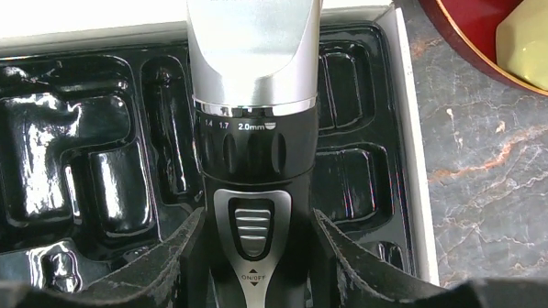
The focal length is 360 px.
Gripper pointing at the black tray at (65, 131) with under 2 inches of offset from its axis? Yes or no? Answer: No
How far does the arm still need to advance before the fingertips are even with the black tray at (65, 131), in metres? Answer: 0.058
